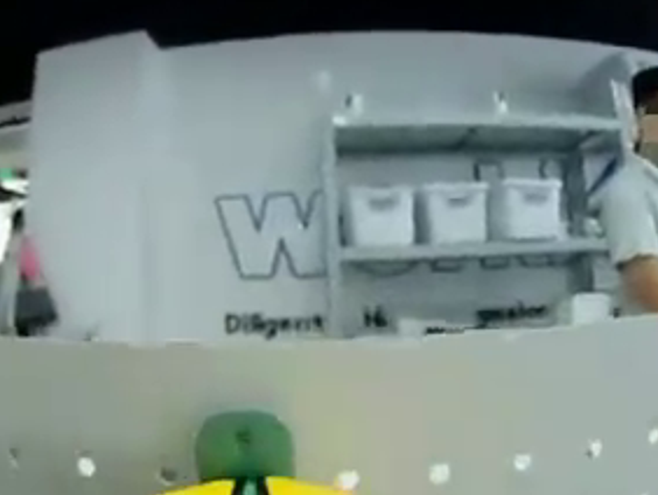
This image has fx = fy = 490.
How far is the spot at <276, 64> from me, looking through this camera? 271 cm.
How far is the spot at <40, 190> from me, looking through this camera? 237 cm.
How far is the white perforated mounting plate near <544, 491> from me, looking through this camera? 13 cm.
